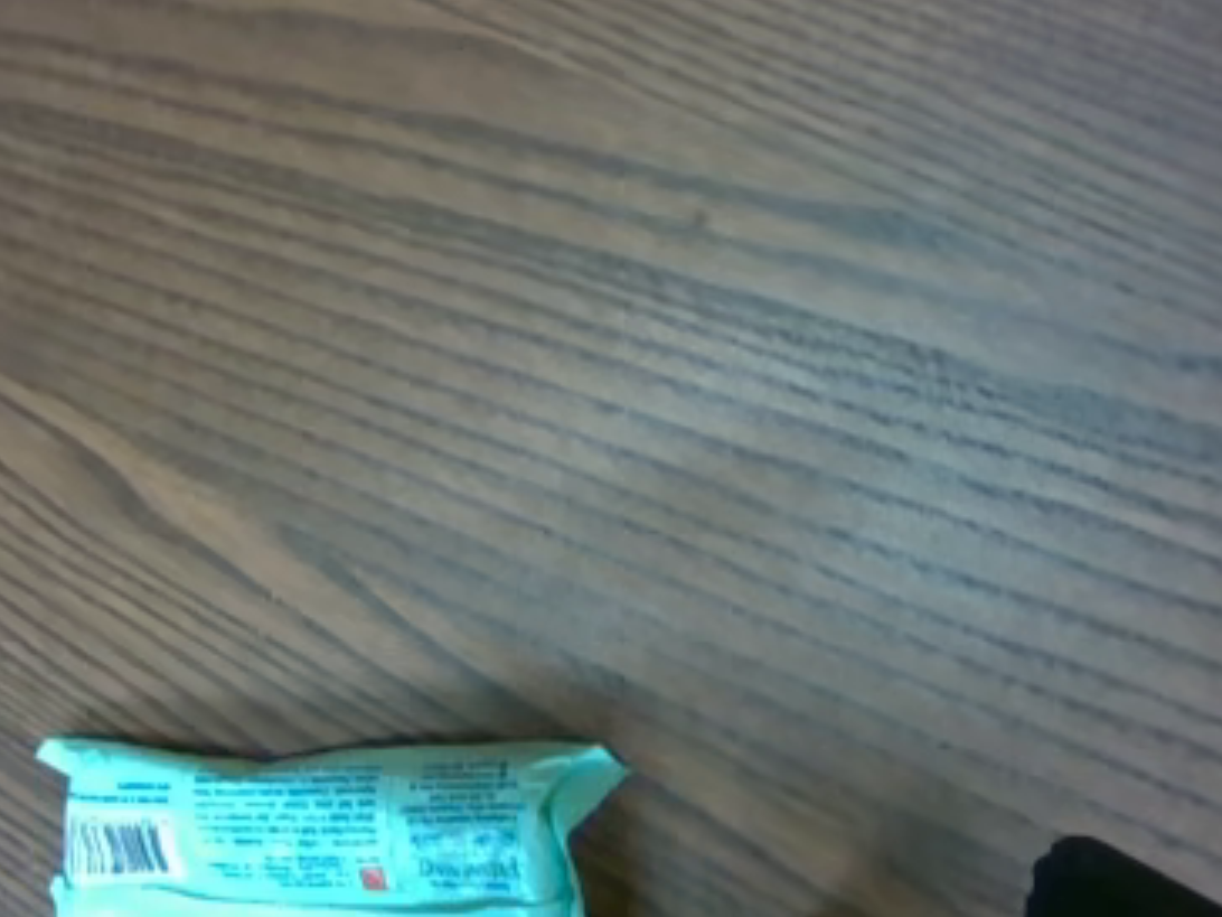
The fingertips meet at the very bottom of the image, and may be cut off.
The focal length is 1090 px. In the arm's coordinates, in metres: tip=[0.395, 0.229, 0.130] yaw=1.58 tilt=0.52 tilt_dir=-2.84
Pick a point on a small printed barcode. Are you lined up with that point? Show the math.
Small printed barcode: pixel (119, 848)
Spot straight below the gripper: (613, 697)
Gap right in the picture ≈ -0.102 m
Gap up in the picture ≈ -0.032 m
Picture right, in the arm's axes = (cos(yaw), sin(yaw)) = (cos(1.58), sin(1.58)) = (-0.009, 1.000)
Picture up, in the arm's axes = (-sin(yaw), cos(yaw)) = (-1.000, -0.009)
Move = gap right · picture right + gap up · picture up = -0.102 · (-0.009, 1.000) + (-0.032) · (-1.000, -0.009) = (0.033, -0.102) m
Goal = tip + move = (0.395, 0.229) + (0.033, -0.102) = (0.428, 0.127) m
Distance to move = √(0.033² + (-0.102)²) = 0.107 m
Lined up (within 0.02 m)? 0.107 ≥ 0.02, so no
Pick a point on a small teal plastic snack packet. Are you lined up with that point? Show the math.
Small teal plastic snack packet: pixel (320, 908)
Spot straight below the gripper: (613, 697)
Gap right in the picture ≈ -0.055 m
Gap up in the picture ≈ -0.039 m
Picture right, in the arm's axes = (cos(yaw), sin(yaw)) = (cos(1.58), sin(1.58)) = (-0.009, 1.000)
Picture up, in the arm's axes = (-sin(yaw), cos(yaw)) = (-1.000, -0.009)
Move = gap right · picture right + gap up · picture up = -0.055 · (-0.009, 1.000) + (-0.039) · (-1.000, -0.009) = (0.039, -0.055) m
Goal = tip + move = (0.395, 0.229) + (0.039, -0.055) = (0.434, 0.174) m
Distance to move = √(0.039² + (-0.055)²) = 0.067 m
Lined up (within 0.02 m)? 0.067 ≥ 0.02, so no
